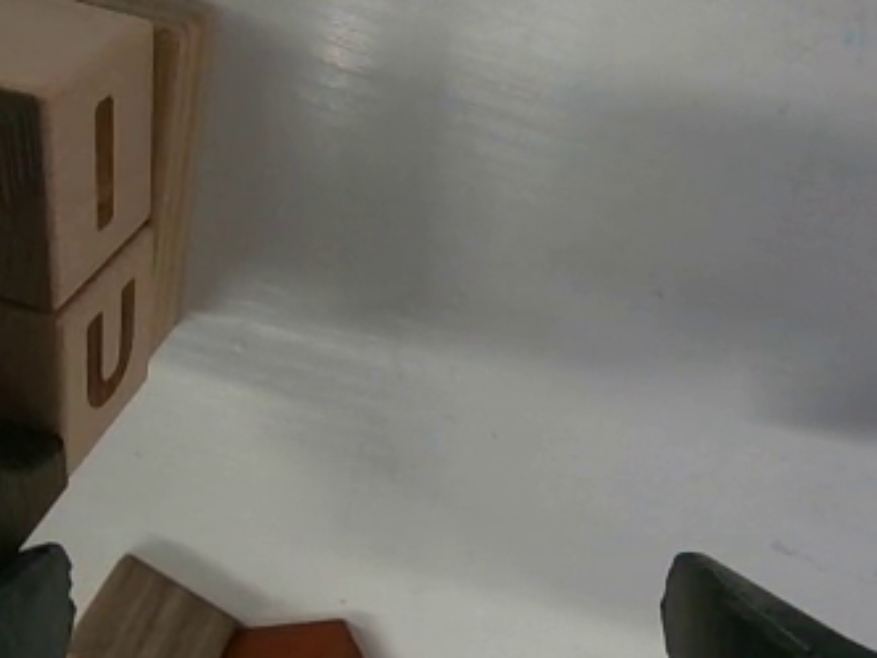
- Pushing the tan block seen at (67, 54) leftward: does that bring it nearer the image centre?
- No.
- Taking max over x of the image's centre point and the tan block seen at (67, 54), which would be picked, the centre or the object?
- The centre.
